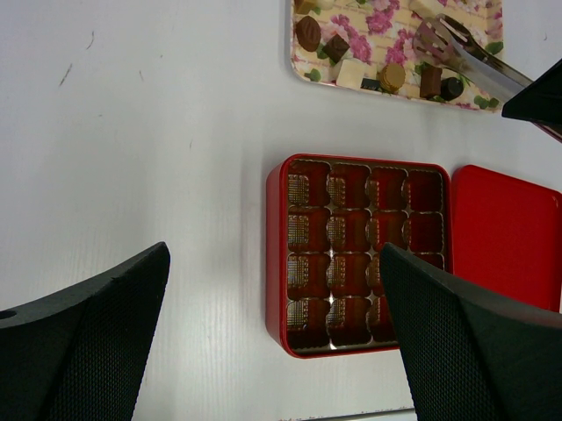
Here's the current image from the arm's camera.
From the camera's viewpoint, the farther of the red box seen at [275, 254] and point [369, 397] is point [369, 397].
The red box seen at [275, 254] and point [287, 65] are 0.207 meters apart.
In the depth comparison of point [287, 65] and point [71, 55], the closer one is point [71, 55].
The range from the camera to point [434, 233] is 0.357 meters.
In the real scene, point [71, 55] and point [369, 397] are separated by 0.453 meters, point to point.
